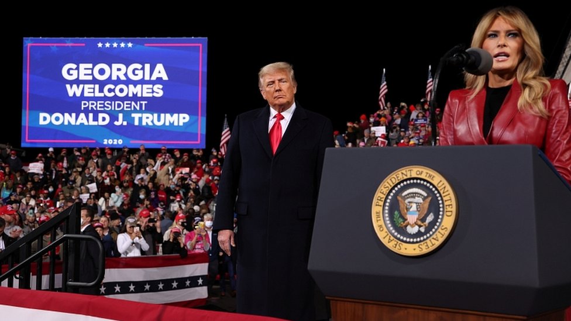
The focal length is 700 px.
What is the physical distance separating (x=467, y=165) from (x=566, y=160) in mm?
691

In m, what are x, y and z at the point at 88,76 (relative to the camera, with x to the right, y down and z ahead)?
(-5.82, -2.47, 20.55)

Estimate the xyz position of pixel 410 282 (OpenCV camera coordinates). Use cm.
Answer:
(28, 27, 154)

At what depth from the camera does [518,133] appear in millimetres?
2117

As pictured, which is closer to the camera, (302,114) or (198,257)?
(302,114)

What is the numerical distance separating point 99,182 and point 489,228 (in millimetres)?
17471

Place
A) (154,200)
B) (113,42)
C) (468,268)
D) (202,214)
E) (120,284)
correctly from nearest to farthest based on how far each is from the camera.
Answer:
(468,268)
(120,284)
(202,214)
(154,200)
(113,42)

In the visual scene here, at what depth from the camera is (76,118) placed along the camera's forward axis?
816 inches

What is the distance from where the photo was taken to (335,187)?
1.70m

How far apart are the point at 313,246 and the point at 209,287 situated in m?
9.95

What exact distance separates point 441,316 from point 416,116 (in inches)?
704

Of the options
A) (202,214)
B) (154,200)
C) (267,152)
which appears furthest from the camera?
(154,200)

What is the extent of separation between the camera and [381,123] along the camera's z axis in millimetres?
19188

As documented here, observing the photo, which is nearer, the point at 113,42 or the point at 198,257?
the point at 198,257

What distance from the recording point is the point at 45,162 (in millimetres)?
20297

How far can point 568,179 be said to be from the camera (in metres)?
2.02

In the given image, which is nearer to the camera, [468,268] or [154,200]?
[468,268]

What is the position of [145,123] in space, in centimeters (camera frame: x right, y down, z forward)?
(-410, -110, 2036)

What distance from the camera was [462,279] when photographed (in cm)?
148

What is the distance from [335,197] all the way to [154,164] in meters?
18.5

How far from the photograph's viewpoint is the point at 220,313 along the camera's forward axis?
2.09 metres

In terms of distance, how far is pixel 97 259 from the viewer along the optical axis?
27.1 feet

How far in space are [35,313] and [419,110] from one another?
17.9 meters
